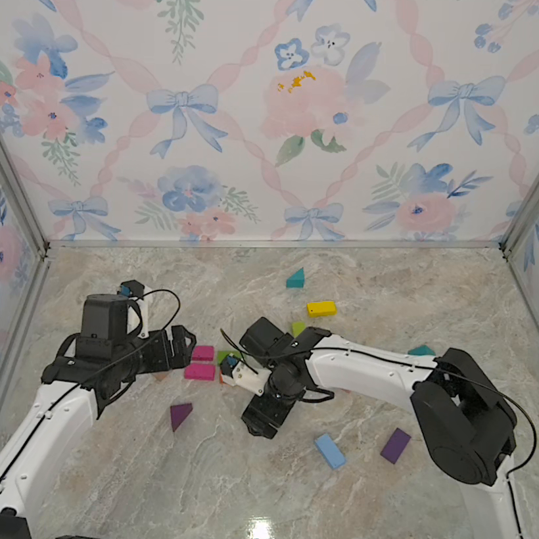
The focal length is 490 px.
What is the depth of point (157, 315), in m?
1.098
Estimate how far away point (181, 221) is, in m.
1.216
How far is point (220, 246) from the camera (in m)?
1.242
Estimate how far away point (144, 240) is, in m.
1.265
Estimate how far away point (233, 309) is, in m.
1.110
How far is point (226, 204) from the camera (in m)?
1.181
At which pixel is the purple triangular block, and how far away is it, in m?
(178, 412), 0.942 m
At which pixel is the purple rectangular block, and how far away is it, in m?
(394, 447), 0.904 m
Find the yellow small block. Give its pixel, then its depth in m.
(315, 310), 1.098 m
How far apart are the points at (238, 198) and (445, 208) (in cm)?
50.6
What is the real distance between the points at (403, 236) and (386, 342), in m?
0.344
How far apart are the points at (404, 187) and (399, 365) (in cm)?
67.2
